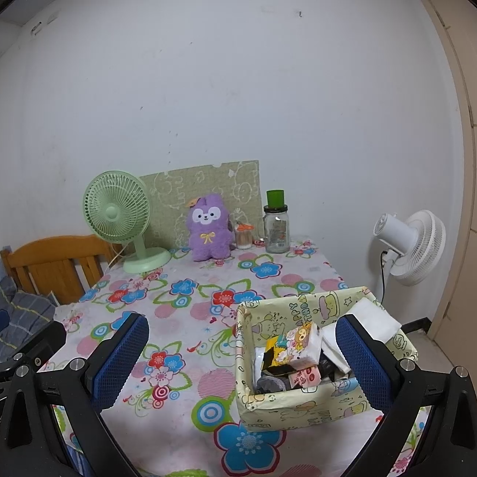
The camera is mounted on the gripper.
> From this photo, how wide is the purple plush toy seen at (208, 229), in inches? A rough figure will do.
5 inches
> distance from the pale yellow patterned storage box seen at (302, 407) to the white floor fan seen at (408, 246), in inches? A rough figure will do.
28 inches
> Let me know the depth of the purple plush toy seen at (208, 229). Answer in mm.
676 millimetres
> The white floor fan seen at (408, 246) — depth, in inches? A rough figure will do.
25 inches
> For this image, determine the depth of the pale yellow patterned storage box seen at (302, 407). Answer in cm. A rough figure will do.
17 centimetres
